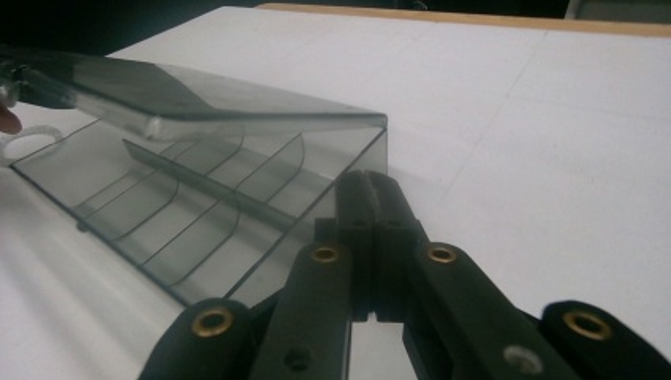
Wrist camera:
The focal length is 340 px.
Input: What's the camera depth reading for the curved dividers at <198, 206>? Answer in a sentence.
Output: The range from the camera to the curved dividers at <198, 206> is 21.4 centimetres.
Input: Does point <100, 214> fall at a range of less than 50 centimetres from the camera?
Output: yes
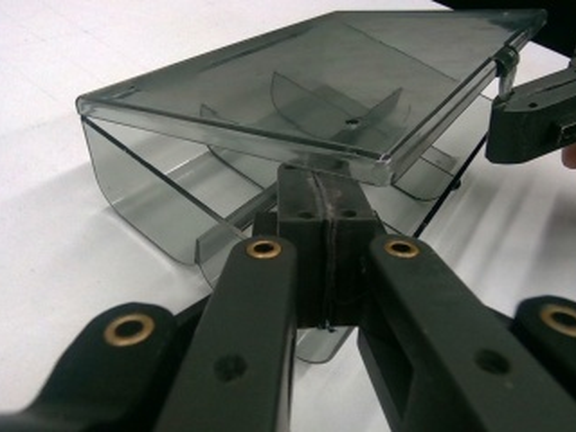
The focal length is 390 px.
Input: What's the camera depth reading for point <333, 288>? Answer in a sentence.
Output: The range from the camera to point <333, 288> is 8.5 centimetres.
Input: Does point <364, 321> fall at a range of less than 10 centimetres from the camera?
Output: yes
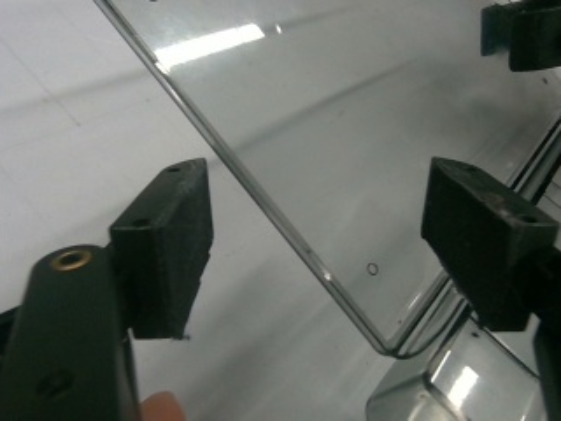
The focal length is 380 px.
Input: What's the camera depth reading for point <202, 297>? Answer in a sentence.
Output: The range from the camera to point <202, 297> is 12.3 centimetres.
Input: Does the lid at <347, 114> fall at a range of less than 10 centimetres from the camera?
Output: no
